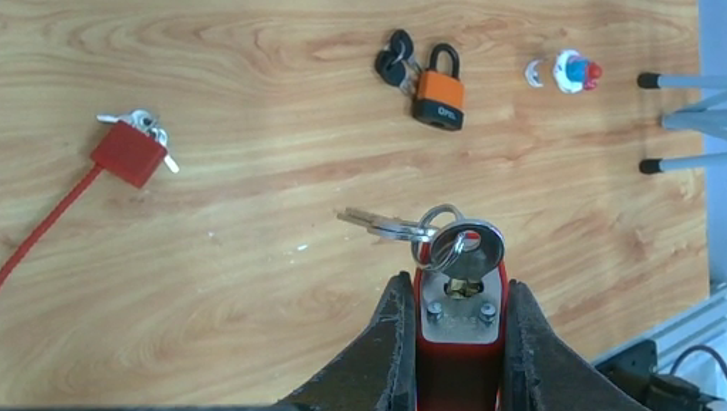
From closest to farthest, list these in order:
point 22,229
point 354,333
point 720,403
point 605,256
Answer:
1. point 22,229
2. point 354,333
3. point 720,403
4. point 605,256

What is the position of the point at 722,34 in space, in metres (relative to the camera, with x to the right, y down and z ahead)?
(0.491, -0.237, 0.777)

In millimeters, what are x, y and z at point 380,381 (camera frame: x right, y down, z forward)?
(3, 24, 85)

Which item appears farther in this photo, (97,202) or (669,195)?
(669,195)

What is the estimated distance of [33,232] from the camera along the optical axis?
40.3cm

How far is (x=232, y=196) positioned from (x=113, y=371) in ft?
0.456

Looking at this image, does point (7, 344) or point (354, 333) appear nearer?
point (7, 344)

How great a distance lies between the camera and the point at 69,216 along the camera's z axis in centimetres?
41.8

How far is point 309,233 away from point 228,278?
69mm

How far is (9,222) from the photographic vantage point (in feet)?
1.322

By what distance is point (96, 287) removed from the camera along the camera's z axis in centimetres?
42.7

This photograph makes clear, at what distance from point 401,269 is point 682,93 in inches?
18.08

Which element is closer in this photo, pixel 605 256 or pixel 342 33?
pixel 342 33

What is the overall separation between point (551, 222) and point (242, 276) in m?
0.328

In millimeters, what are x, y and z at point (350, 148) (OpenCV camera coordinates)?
(-8, -46, 509)

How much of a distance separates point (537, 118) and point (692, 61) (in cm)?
30.0

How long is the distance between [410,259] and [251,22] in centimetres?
23.1

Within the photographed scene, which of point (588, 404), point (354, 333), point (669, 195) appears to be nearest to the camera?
point (588, 404)

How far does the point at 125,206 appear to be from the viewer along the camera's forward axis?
0.433 metres

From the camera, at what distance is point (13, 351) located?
1.340 feet

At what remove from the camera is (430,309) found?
0.118 m

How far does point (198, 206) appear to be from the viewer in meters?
0.455

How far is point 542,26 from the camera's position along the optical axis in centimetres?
60.6
